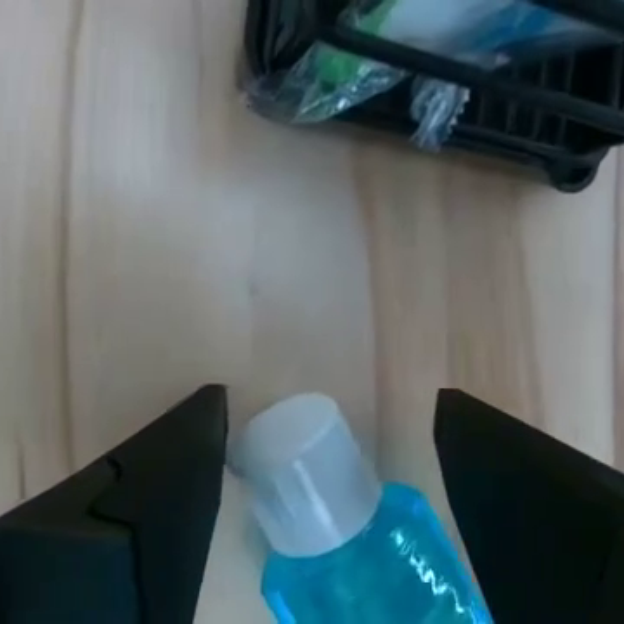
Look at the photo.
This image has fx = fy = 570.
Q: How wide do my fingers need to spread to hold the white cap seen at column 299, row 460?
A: About 2.3 cm.
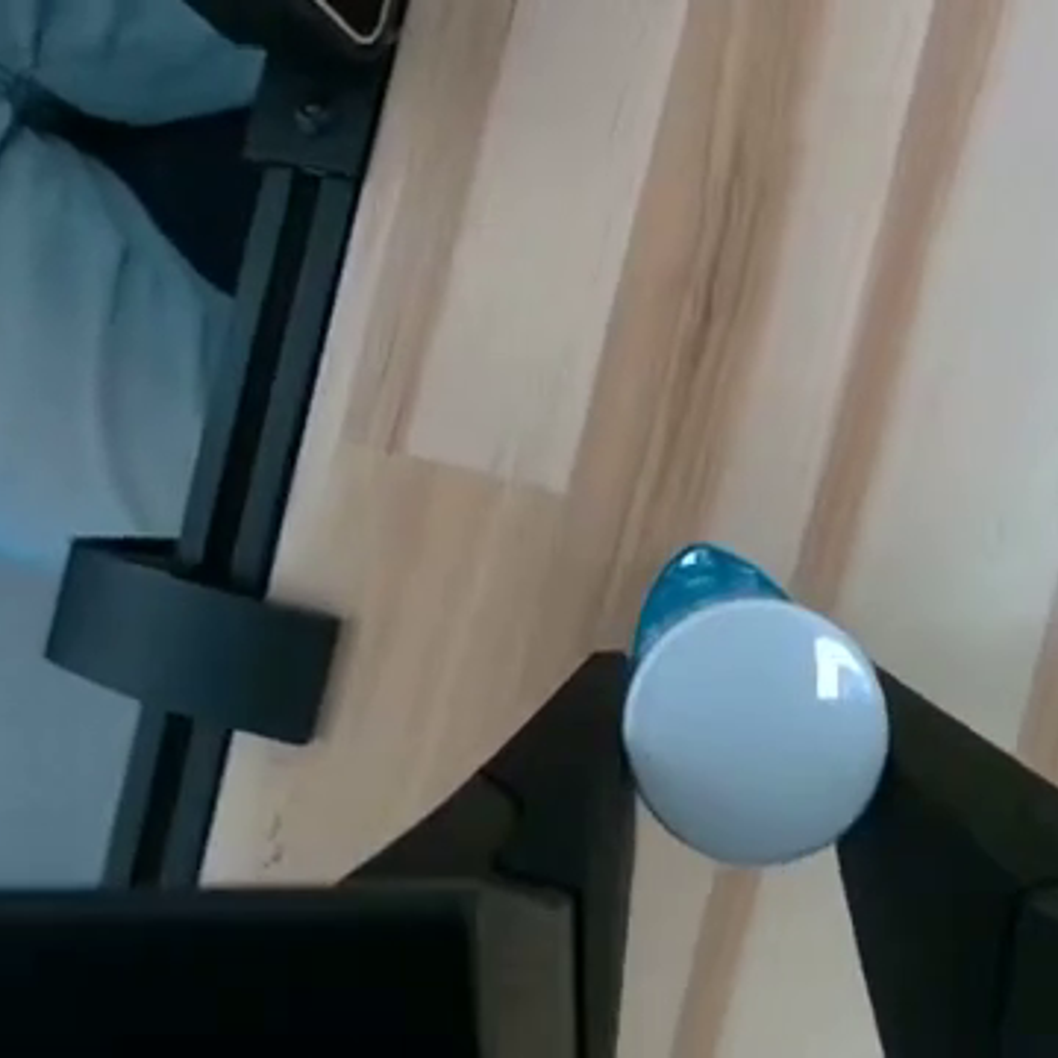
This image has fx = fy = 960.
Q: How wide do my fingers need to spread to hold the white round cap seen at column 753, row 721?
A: About 2.2 cm.
